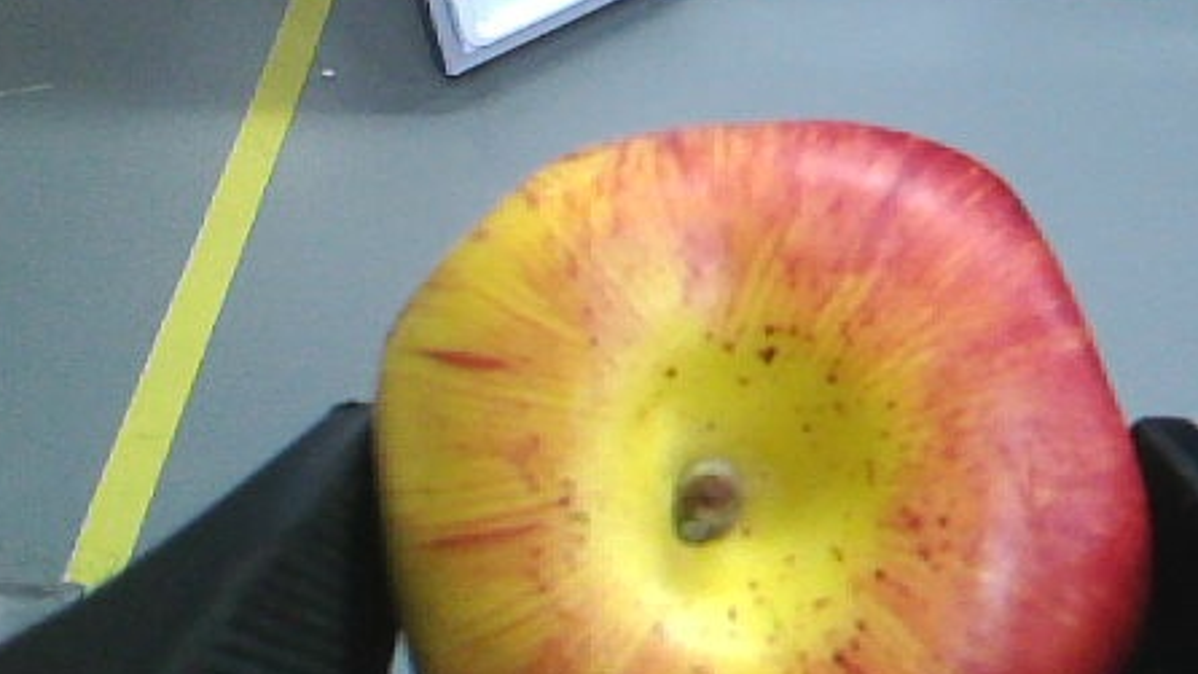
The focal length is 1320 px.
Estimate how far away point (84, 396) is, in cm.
141.6
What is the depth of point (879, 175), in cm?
11.1
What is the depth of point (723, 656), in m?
0.099
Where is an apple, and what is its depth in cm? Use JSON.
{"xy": [764, 487], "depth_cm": 10.4}
